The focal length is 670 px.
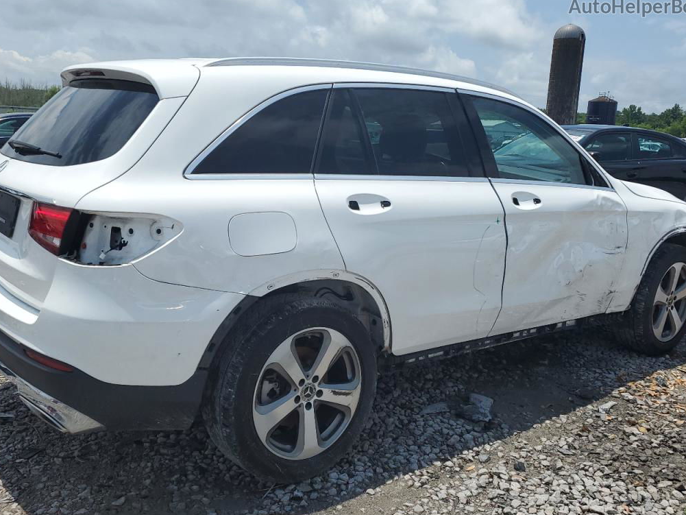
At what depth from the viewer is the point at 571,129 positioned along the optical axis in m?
9.37

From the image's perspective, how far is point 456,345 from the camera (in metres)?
3.62

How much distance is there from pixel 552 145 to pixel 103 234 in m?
2.79

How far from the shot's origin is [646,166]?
9.62 m

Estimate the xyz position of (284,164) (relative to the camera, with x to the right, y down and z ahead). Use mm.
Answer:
(-256, -410, 2963)

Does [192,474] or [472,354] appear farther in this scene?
[472,354]

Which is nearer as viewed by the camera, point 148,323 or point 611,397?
point 148,323

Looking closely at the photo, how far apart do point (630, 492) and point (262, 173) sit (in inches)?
90.7

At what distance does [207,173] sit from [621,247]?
9.26 ft

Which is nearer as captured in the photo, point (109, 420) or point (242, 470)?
point (109, 420)

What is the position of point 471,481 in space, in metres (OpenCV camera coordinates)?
(0.62, 1.08, 3.18)

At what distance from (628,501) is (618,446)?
54 centimetres

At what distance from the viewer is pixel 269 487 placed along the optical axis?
121 inches

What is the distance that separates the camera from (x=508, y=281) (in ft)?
12.0

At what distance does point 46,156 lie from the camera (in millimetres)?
2944

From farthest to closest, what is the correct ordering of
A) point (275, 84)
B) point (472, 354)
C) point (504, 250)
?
point (472, 354)
point (504, 250)
point (275, 84)

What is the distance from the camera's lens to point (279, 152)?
117 inches

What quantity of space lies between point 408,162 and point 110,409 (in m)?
1.82

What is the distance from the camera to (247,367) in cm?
275

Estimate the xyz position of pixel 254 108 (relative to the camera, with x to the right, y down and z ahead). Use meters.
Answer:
(-0.38, -0.65, 2.92)

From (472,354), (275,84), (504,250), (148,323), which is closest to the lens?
(148,323)

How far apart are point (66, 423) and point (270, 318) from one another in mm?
904

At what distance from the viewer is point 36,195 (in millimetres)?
2698
